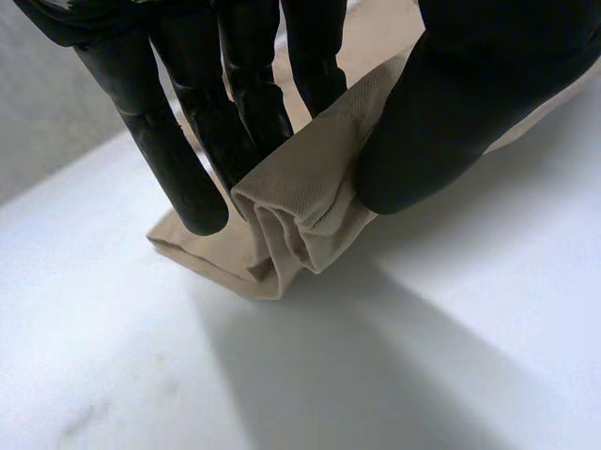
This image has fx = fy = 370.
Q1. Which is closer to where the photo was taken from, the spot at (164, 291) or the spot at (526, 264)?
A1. The spot at (526, 264).

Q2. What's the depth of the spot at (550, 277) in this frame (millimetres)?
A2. 168 mm.

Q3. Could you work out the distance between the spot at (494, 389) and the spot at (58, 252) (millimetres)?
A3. 381 mm.

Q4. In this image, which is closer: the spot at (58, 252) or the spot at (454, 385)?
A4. The spot at (454, 385).

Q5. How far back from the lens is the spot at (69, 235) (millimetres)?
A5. 377 mm.

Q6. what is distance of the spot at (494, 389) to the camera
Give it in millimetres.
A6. 143 mm.

